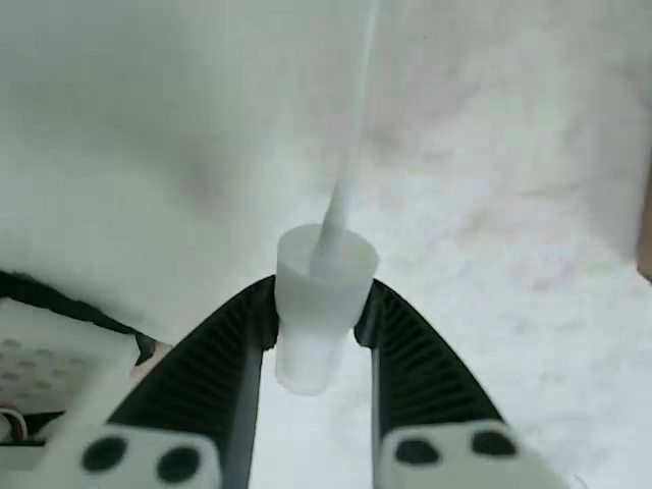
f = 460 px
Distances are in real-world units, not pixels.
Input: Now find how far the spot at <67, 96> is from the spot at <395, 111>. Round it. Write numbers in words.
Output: twelve centimetres
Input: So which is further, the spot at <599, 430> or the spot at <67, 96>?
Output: the spot at <599, 430>
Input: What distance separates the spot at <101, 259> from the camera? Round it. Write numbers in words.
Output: nineteen centimetres
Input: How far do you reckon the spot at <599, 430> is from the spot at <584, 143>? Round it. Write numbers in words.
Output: thirteen centimetres
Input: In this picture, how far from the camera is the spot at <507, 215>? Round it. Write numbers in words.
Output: seventeen centimetres
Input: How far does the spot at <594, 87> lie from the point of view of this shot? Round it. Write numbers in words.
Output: sixteen centimetres
